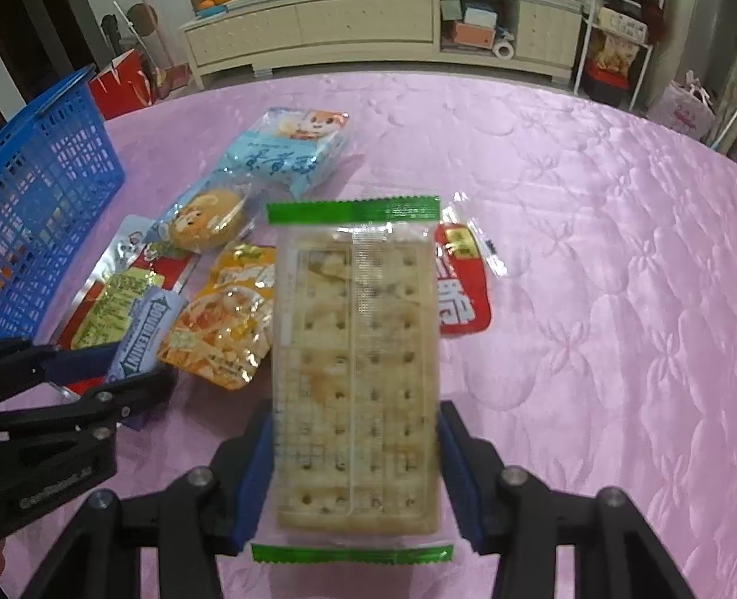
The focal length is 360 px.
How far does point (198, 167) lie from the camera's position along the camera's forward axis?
0.26 meters

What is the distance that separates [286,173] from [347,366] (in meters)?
0.14

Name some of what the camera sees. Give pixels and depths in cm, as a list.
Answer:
- red pouch (462, 294): 16.5 cm
- cabinet (366, 27): 106.0 cm
- pink tablecloth (616, 300): 16.7 cm

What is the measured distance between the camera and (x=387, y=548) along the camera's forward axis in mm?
93

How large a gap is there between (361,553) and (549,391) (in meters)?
0.11

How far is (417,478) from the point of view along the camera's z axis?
0.313 ft

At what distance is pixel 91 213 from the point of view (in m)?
0.24

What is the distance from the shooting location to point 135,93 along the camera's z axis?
112.0cm

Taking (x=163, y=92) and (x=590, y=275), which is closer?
(x=590, y=275)

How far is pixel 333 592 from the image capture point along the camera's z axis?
108 mm

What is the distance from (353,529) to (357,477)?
0.02m

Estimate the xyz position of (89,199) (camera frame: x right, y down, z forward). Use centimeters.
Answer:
(-23.8, -9.1, 22.8)

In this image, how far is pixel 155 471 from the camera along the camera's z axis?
0.14m

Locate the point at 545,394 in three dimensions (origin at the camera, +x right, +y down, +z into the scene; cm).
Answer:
(8.2, 4.3, 14.5)

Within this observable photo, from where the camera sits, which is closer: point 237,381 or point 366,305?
point 366,305

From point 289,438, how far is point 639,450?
0.16 metres

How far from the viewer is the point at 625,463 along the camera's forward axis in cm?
12.1

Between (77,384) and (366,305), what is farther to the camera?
(77,384)
